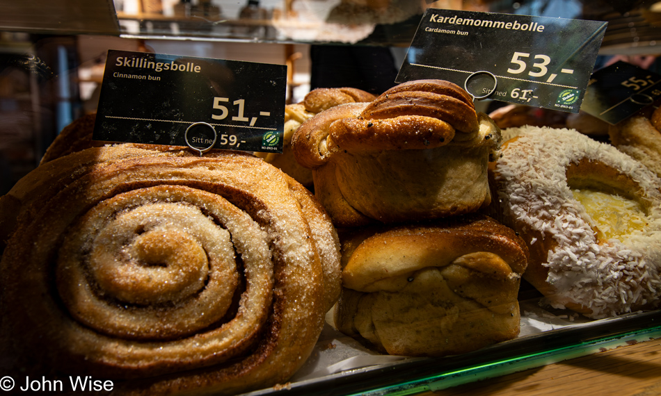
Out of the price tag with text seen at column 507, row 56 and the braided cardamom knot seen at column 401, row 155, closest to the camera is the braided cardamom knot.
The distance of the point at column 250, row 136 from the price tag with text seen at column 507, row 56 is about thirteen centimetres.
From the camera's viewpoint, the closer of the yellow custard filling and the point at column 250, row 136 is the point at column 250, row 136.
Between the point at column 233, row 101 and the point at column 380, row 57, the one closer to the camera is the point at column 233, row 101.
